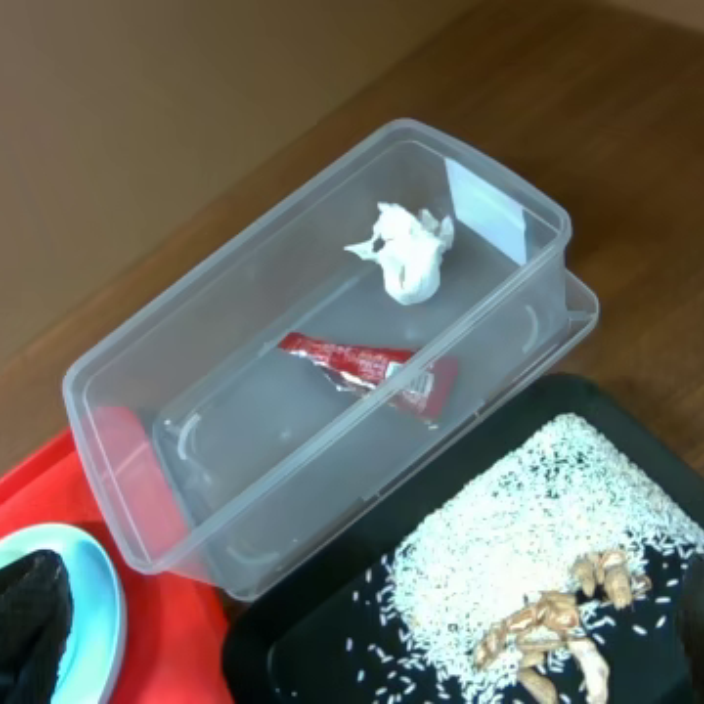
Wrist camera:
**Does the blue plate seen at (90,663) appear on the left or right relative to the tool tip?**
left

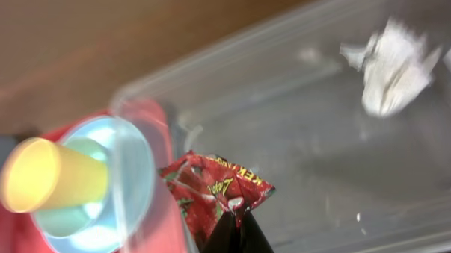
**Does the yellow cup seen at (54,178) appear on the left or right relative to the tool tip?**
left

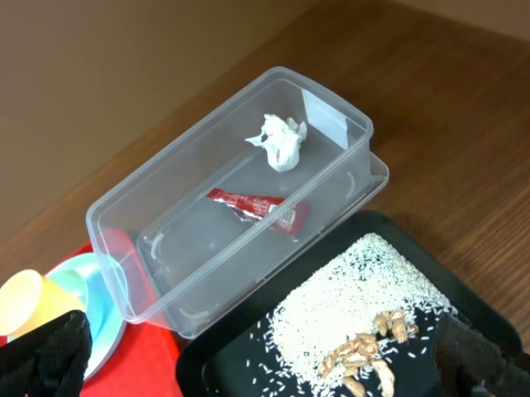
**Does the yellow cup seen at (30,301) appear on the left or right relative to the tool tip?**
left

